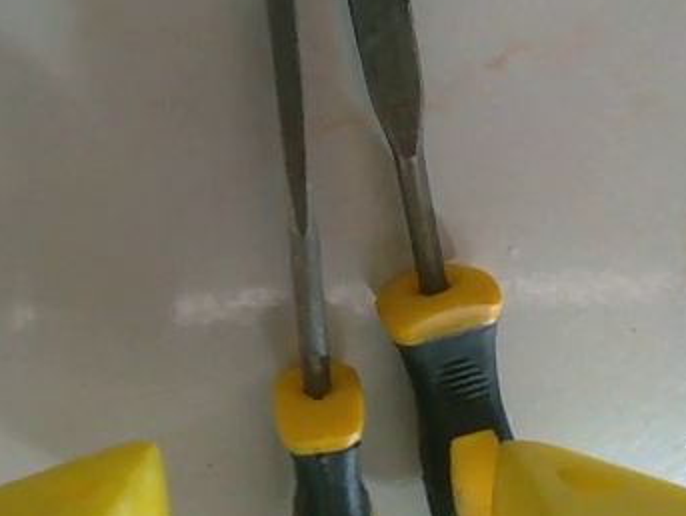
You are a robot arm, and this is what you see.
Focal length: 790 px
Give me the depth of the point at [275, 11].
9 centimeters from the camera.

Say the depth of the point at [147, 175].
About 10 centimeters from the camera.

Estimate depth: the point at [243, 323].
11 centimeters from the camera.

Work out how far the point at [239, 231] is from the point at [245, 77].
I'd say 2 centimeters.

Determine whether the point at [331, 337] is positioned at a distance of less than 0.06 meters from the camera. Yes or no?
no

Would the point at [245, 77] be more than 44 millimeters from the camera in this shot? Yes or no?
yes

